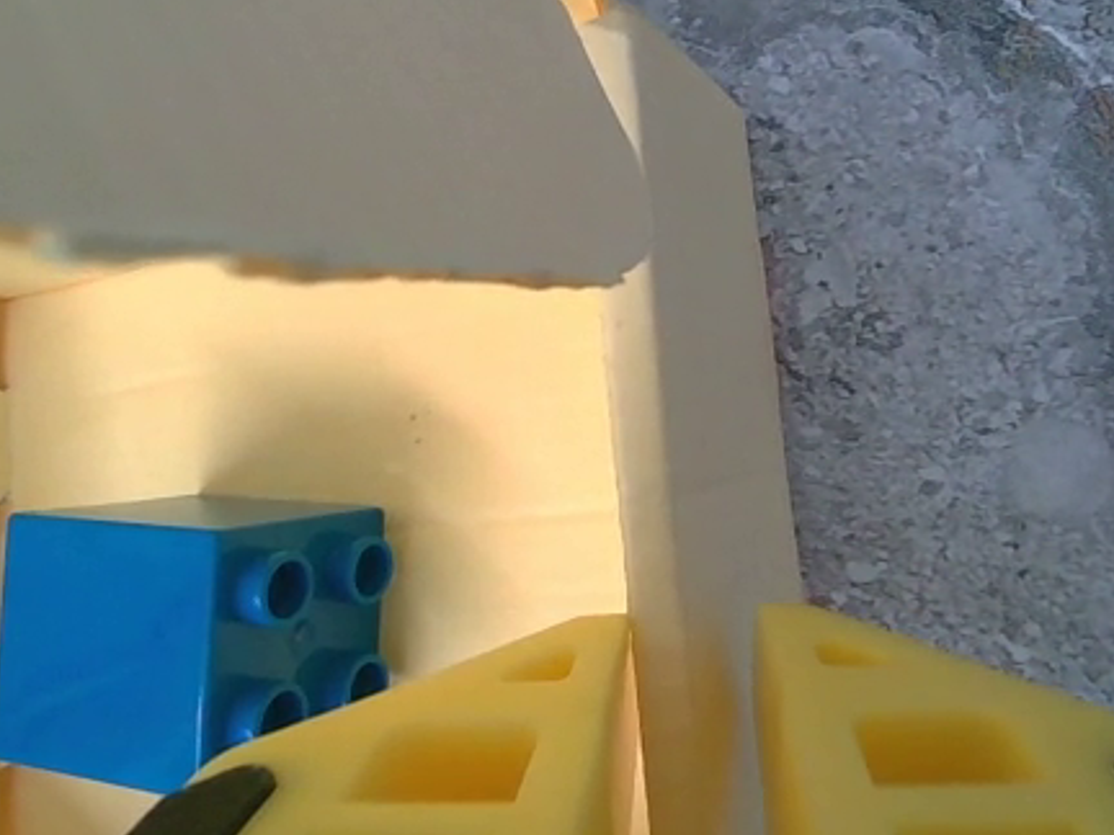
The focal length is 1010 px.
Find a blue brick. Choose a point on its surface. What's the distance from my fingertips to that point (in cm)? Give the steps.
Where the fingertips would meet: at (695, 655), depth ≈ 9.3 cm
Blue brick: at (179, 627), depth ≈ 12.1 cm
Ahead = object depth - fingertip depth = 12.1 - 9.3 = 2.8 cm
Right of the fingertips ≈ -6.2 cm
Down from the fingertips ≈ 0.7 cm
Straight-line distance = √(ahead² + right² + down²) = √(2.8² + (-6.2)² + 0.7²) = 6.8 cm
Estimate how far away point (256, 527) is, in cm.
12.6
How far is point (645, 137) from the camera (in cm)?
9.9
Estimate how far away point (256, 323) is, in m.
0.161
